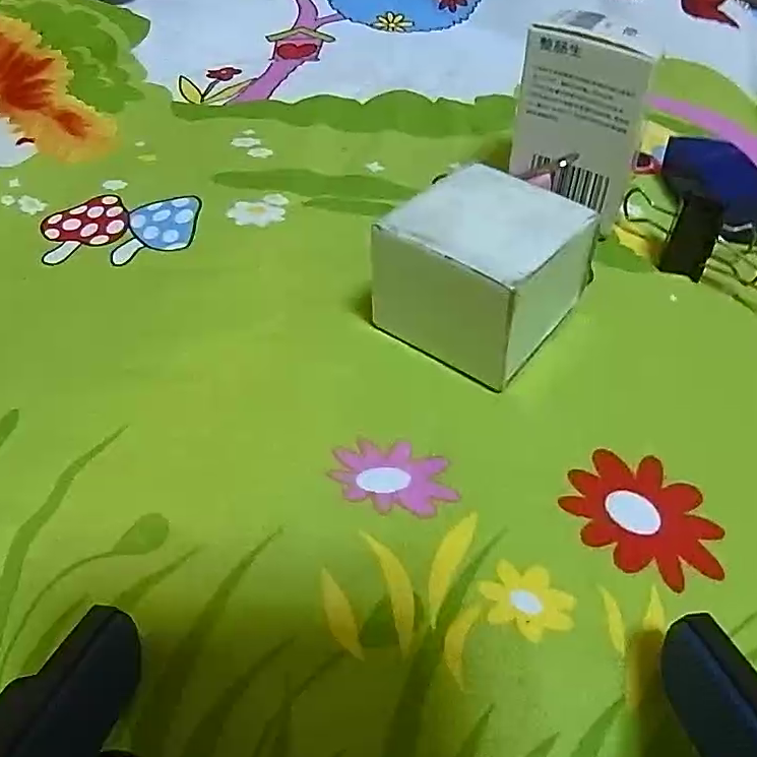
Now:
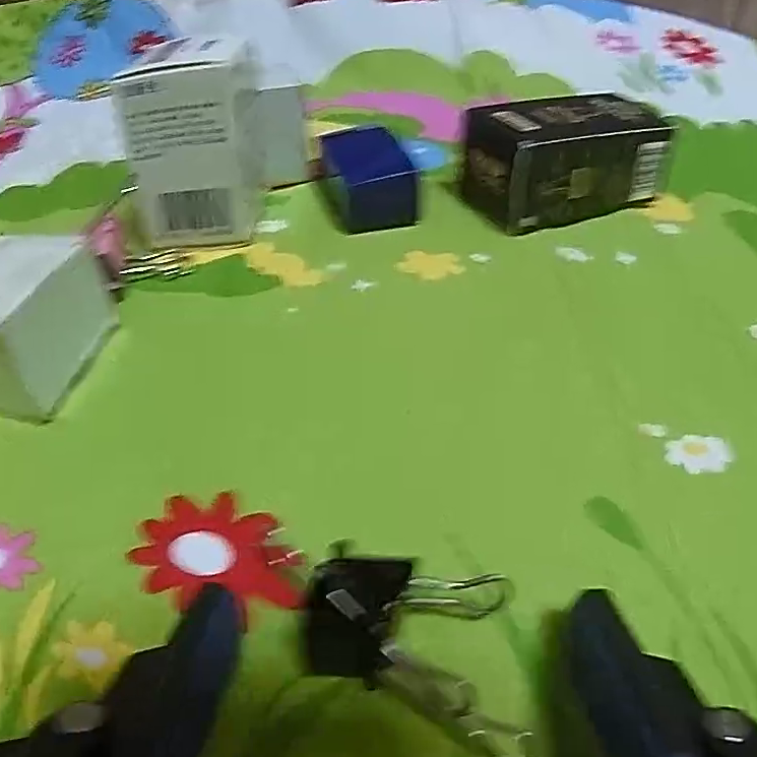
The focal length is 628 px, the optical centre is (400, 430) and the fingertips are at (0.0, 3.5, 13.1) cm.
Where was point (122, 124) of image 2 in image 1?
[535, 73]
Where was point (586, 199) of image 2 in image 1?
out of view
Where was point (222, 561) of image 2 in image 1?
[654, 523]
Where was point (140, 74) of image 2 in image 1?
[565, 33]
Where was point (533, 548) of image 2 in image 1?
out of view
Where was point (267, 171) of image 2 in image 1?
[630, 159]
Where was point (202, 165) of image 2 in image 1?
[591, 143]
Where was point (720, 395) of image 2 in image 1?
out of view
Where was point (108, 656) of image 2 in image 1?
[545, 604]
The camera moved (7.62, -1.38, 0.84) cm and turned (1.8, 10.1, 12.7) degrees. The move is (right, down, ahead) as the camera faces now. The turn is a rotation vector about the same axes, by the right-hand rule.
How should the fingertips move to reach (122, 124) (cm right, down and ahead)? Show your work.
Match in image 1: (535, 73)
Lens distortion: too large to triangulate
Estimated depth ≈ 17.3 cm
Right of the camera ≈ -9.1 cm
Down from the camera ≈ -10.0 cm
From the fingertips = (right, down, depth) − fingertips = (-9.1, -10.0, 17.3) − (0.0, 3.5, 13.1) = (-9.1, -13.5, 4.2) cm
Between the fingers? no
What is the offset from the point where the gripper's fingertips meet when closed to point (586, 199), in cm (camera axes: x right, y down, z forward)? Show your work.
Match in image 1: out of view, so can't triangulate
Estimated depth ≈ 22.3 cm
Right of the camera ≈ 7.2 cm
Down from the camera ≈ -8.9 cm
From the fingertips = (right, down, depth) − fingertips = (7.2, -8.9, 22.3) − (0.0, 3.5, 13.1) = (7.2, -12.4, 9.2) cm
Between the fingers? no
